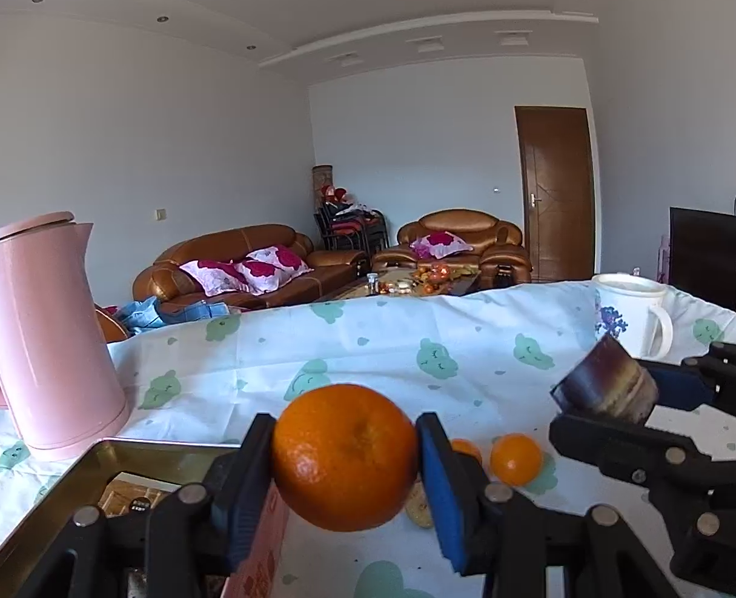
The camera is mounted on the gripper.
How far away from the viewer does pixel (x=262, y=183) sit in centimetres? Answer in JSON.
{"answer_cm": 372}
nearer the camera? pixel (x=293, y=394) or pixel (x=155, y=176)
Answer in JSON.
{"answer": "pixel (x=293, y=394)"}
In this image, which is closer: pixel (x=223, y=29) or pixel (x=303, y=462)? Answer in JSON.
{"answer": "pixel (x=303, y=462)"}
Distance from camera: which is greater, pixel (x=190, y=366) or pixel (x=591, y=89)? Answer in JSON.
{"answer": "pixel (x=591, y=89)"}
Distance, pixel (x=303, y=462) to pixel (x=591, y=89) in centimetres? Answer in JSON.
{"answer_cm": 475}
